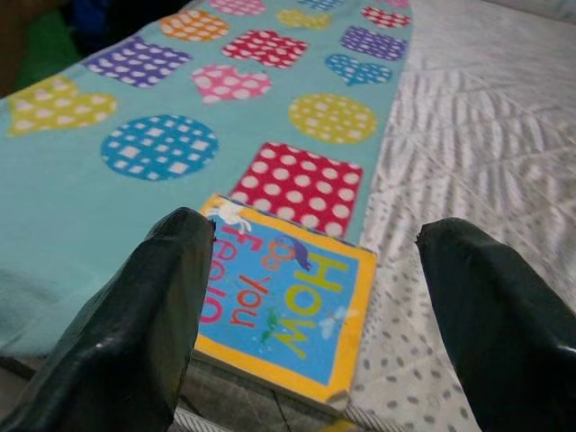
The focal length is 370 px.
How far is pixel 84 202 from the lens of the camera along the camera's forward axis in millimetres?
382

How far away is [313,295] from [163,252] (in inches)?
10.77

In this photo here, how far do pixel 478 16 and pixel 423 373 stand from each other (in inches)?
44.47

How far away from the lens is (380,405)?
283 mm

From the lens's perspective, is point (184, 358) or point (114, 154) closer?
point (184, 358)

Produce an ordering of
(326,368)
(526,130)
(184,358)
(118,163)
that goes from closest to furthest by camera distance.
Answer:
(184,358), (326,368), (118,163), (526,130)

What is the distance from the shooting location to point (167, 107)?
52.5cm

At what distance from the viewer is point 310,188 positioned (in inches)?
17.57

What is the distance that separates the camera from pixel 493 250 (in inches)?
2.95

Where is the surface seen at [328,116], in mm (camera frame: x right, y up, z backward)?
(64, 147, -563)

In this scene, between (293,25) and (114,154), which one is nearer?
(114,154)

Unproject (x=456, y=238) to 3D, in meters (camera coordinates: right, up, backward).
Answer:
(0.039, -0.006, -0.084)

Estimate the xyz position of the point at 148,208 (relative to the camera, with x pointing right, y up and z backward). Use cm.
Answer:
(-14.7, 0.4, -38.9)

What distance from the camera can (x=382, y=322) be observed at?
1.095ft

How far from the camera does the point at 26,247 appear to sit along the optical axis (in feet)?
1.105

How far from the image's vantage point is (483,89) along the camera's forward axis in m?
0.720

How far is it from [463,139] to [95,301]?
2.013 ft

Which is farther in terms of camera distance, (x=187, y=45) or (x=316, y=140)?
(x=187, y=45)

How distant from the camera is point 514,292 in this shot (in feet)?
0.210

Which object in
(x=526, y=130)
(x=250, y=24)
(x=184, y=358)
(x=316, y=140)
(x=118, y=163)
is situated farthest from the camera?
(x=250, y=24)

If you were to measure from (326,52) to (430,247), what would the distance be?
0.713m

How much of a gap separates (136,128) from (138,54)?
21.4cm

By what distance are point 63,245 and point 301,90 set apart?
1.388 feet
